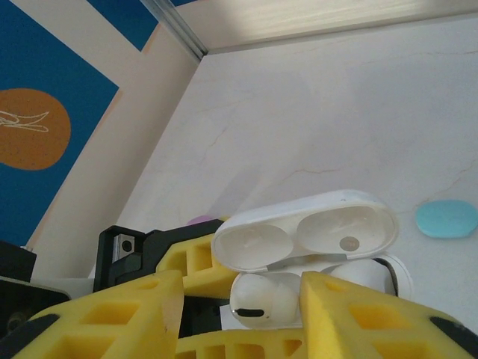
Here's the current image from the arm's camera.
Input: The white earbud seen at (263, 302) from the light blue oval case seen at (447, 218), distance? Measure in cm.
Output: Roughly 32.4 cm
Input: Ignore everything else; how wide is the white earbud seen at (263, 302)? Measure in cm.
Output: Roughly 2.4 cm
Input: Which one is closer up, the light blue oval case seen at (447, 218) or the white earbud seen at (263, 302)?
Output: The white earbud
